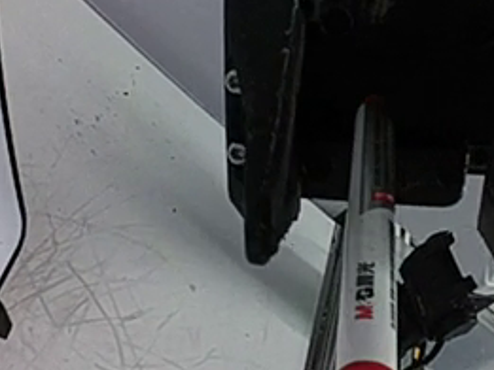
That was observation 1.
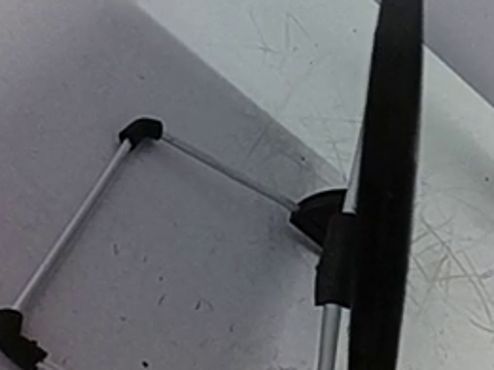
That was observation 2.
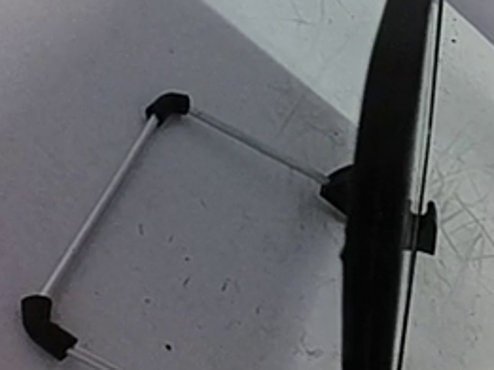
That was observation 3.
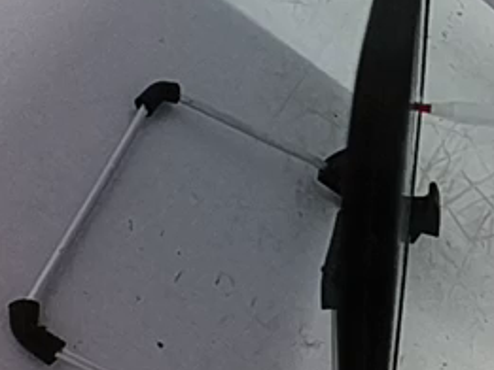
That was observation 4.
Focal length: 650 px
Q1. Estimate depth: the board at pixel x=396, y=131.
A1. approximately 2.5 inches

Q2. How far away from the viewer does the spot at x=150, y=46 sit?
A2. approximately 13.9 inches

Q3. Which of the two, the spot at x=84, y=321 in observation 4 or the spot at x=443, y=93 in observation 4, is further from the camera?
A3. the spot at x=443, y=93 in observation 4

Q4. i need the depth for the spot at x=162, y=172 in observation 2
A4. approximately 13.2 inches

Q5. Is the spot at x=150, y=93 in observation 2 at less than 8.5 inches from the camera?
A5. no

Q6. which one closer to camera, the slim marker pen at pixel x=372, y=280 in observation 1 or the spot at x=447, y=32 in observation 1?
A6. the slim marker pen at pixel x=372, y=280 in observation 1

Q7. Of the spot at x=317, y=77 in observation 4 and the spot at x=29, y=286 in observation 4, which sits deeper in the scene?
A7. the spot at x=317, y=77 in observation 4

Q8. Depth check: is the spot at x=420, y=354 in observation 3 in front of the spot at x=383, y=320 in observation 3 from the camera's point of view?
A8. no

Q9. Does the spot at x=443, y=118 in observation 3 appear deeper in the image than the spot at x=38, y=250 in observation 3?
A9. yes

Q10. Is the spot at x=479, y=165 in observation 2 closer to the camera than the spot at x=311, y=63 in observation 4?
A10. no

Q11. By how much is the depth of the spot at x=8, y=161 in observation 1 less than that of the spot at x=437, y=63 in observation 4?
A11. 3.5 inches

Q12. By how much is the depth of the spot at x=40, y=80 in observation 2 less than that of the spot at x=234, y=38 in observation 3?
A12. 3.3 inches

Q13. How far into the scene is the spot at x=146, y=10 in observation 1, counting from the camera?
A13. approximately 27.8 inches

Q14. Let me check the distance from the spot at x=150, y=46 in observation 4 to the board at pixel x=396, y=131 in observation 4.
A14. approximately 12.0 inches

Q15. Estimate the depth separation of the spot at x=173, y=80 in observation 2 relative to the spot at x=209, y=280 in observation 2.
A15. approximately 3.1 inches

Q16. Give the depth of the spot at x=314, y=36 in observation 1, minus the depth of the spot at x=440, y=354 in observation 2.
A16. -7.0 inches

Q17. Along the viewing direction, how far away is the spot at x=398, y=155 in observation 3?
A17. approximately 2.5 inches

